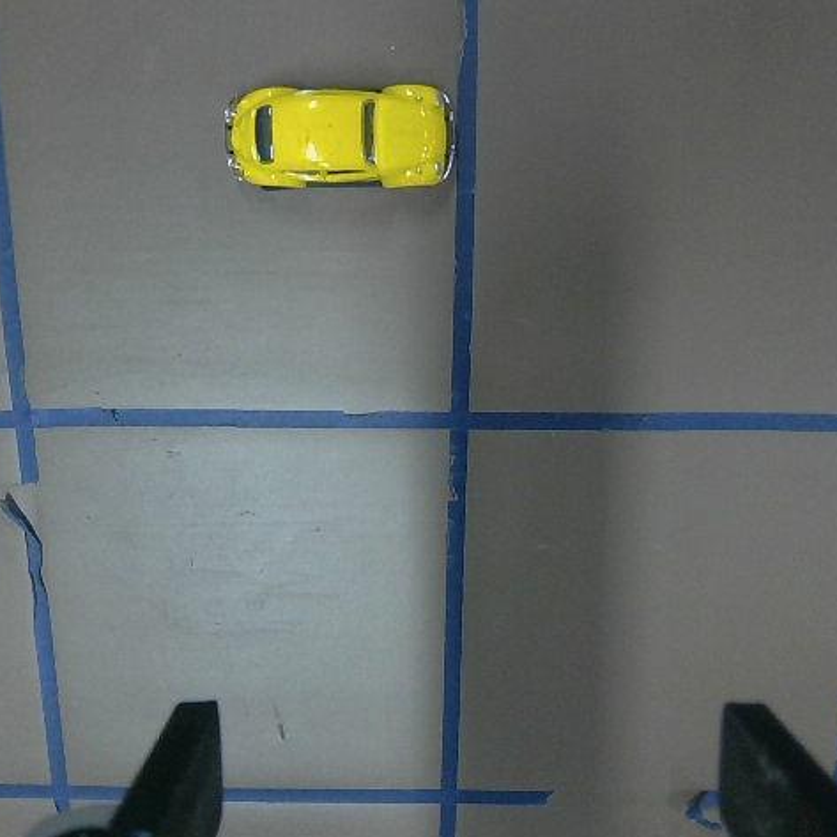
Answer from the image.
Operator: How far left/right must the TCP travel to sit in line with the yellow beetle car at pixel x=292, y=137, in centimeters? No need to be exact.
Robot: Just about 6 cm to the left.
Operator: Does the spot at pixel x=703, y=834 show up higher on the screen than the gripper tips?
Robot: No.
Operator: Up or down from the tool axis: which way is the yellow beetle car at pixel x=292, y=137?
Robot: Shift up.
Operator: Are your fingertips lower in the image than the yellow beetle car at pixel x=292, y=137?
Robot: Yes.
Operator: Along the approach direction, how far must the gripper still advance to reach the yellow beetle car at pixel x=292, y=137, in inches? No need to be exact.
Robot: That'd be 10 in.
